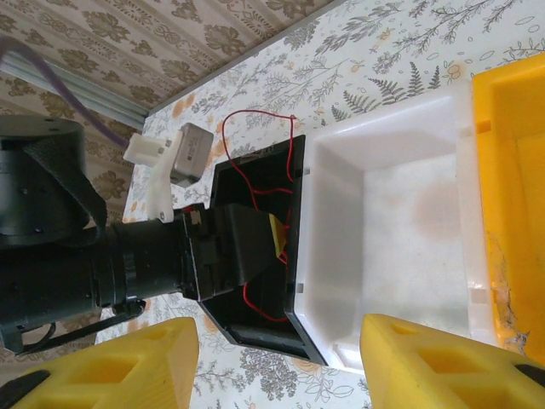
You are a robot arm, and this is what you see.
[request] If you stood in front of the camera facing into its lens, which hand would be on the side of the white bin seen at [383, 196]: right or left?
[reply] left
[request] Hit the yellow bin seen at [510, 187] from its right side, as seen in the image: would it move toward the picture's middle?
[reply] yes
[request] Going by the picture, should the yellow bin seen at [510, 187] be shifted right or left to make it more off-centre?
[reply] right
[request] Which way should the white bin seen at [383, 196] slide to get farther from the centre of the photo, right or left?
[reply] right
